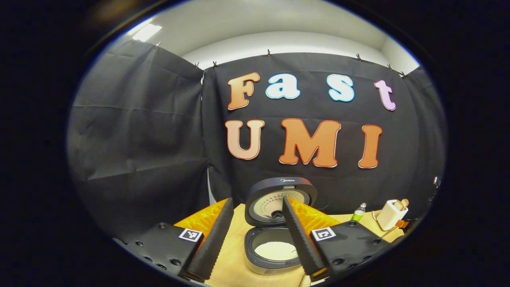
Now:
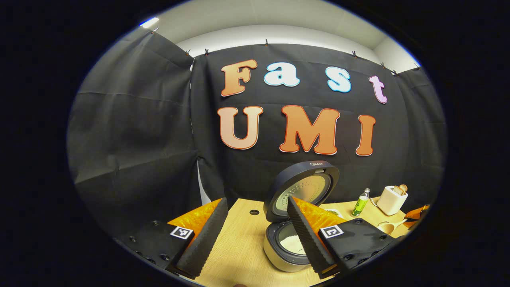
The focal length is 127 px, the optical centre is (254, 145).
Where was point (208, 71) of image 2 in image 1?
[217, 84]
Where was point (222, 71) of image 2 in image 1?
[228, 85]
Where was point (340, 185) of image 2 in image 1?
[338, 198]
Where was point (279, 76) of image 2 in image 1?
[280, 89]
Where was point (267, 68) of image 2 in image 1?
[269, 81]
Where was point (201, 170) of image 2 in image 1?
[210, 176]
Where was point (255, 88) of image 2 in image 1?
[258, 101]
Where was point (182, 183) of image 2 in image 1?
[191, 186]
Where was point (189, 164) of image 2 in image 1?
[200, 170]
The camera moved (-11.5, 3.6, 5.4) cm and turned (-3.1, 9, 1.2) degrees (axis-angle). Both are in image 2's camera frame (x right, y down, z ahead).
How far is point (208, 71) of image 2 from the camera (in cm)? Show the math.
In image 1: (217, 84)
Lens distortion: too large to triangulate
Estimated depth ≈ 79.7 cm
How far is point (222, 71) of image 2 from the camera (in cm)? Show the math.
In image 1: (228, 85)
Lens distortion: too large to triangulate
Estimated depth ≈ 77.5 cm
